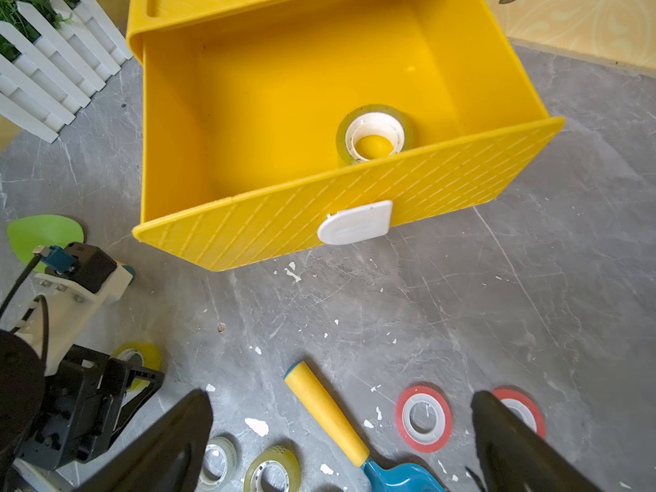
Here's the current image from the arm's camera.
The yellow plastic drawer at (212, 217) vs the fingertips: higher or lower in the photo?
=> In the photo, the yellow plastic drawer at (212, 217) appears higher than the fingertips.
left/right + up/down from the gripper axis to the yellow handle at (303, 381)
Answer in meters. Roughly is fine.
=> To line the gripper up with the yellow handle at (303, 381) in its own frame, it should move 0.03 m left and 0.14 m down.
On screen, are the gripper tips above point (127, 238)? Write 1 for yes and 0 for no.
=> 0.
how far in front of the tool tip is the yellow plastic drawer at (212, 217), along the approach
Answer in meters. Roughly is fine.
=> Estimated 0.04 m.
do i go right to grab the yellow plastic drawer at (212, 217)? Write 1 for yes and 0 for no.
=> 0
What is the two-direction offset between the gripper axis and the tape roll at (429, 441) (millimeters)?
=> To line the gripper up with the tape roll at (429, 441) in its own frame, it should move 85 mm right and 176 mm down.
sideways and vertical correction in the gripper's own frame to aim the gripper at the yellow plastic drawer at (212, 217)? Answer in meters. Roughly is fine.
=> Move the gripper 0.05 m left and 0.05 m up.
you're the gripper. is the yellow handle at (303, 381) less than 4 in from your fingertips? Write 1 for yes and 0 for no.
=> 0
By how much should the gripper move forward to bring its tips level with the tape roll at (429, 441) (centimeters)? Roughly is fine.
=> Roughly 9 cm.
